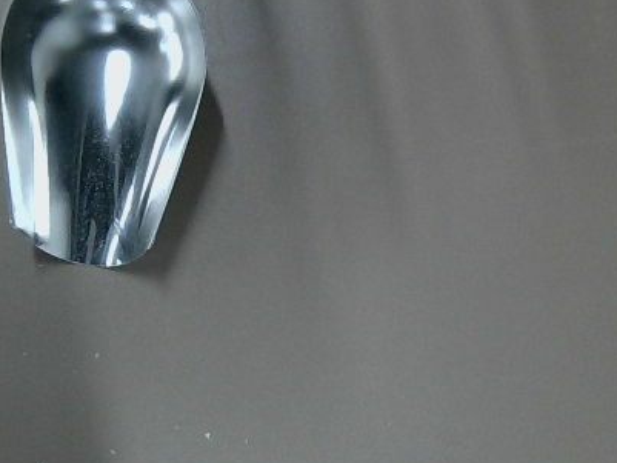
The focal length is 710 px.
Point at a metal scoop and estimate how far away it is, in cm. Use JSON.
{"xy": [100, 43], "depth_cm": 33.2}
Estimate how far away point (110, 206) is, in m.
0.345
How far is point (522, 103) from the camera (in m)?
0.375
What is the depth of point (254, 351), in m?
0.362
